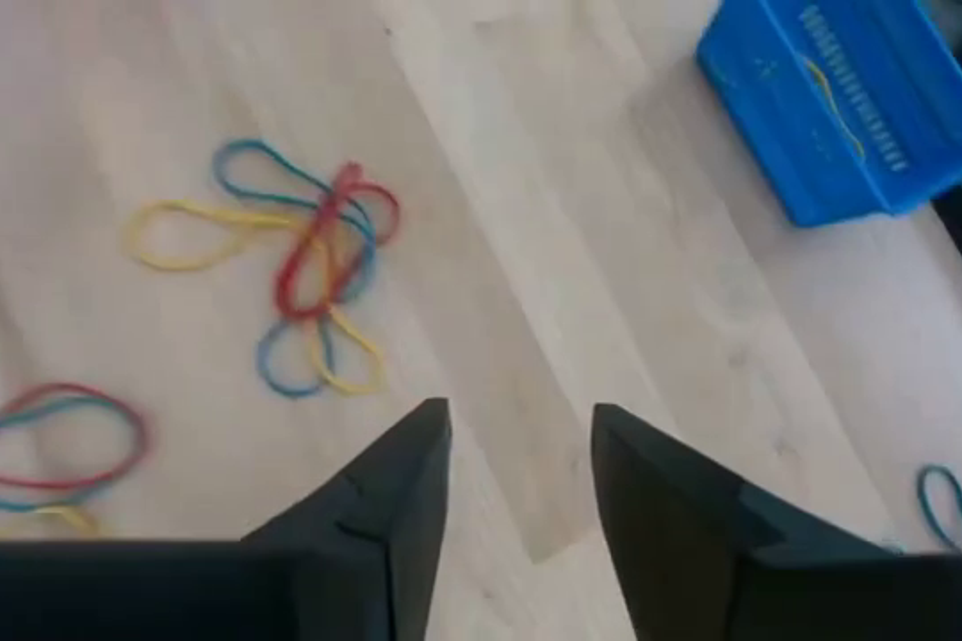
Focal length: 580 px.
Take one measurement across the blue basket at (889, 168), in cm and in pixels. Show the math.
Actual span ~ 11.7 cm
Opposite edges: (750, 145), (937, 34)
Span in pixels = sqrt((937 - 750)**2 + (145 - 34)**2) = 217 px
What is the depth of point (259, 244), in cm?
24.1
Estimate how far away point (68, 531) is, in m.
0.198
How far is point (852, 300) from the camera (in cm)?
33.2
